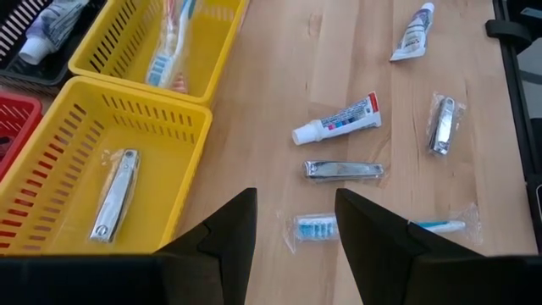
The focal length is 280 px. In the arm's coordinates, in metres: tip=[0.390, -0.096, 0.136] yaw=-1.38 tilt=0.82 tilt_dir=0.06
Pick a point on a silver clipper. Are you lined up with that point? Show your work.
Silver clipper: pixel (104, 229)
Spot straight below the gripper: (263, 249)
Offset right in the picture ≈ -0.123 m
Offset up in the picture ≈ 0.010 m
Picture right, in the arm's axes = (cos(yaw), sin(yaw)) = (cos(-1.38), sin(-1.38)) = (0.190, -0.982)
Picture up, in the arm's axes = (-sin(yaw), cos(yaw)) = (0.982, 0.190)
Move = offset right · picture right + offset up · picture up = -0.123 · (0.190, -0.982) + 0.010 · (0.982, 0.190) = (-0.014, 0.123) m
New position = tip + move = (0.390, -0.096) + (-0.014, 0.123) = (0.376, 0.027) m
Distance to move = √((-0.014)² + 0.123²) = 0.124 m
Lined up (within 0.02 m)? 0.124 ≥ 0.02, so no
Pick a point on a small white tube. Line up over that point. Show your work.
Small white tube: pixel (358, 117)
Spot straight below the gripper: (263, 249)
Offset right in the picture ≈ 0.090 m
Offset up in the picture ≈ 0.122 m
Picture right, in the arm's axes = (cos(yaw), sin(yaw)) = (cos(-1.38), sin(-1.38)) = (0.190, -0.982)
Picture up, in the arm's axes = (-sin(yaw), cos(yaw)) = (0.982, 0.190)
Move = offset right · picture right + offset up · picture up = 0.090 · (0.190, -0.982) + 0.122 · (0.982, 0.190) = (0.137, -0.065) m
New position = tip + move = (0.390, -0.096) + (0.137, -0.065) = (0.527, -0.161) m
Distance to move = √(0.137² + (-0.065)²) = 0.152 m
Lined up before the move (within 0.02 m)? 0.152 ≥ 0.02, so no
